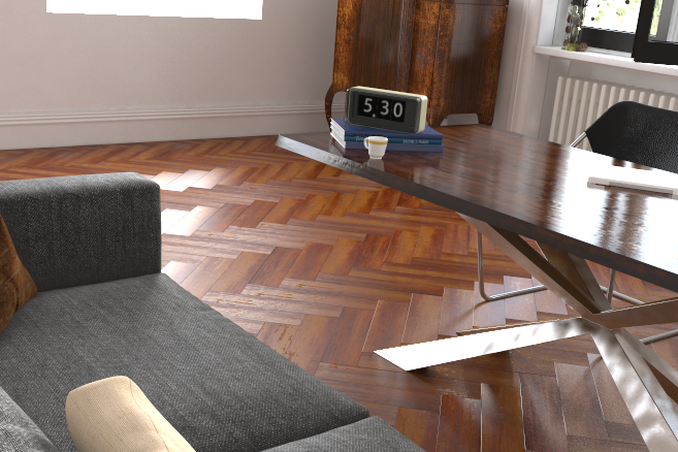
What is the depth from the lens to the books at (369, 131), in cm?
321.2
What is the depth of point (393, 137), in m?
3.209
